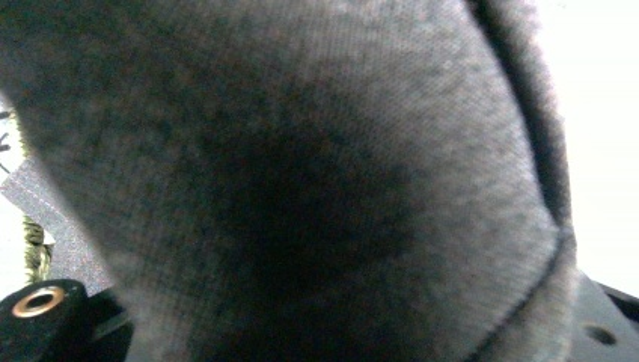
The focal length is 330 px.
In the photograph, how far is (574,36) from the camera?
37.8 centimetres

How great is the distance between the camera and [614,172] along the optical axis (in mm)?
346

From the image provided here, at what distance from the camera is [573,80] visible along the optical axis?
366 millimetres

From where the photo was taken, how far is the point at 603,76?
0.37m

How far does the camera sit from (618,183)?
34.4 centimetres

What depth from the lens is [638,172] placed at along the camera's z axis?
349 mm

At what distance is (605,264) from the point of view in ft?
1.06

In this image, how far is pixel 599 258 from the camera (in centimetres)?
32.3

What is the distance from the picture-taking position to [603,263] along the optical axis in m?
0.32
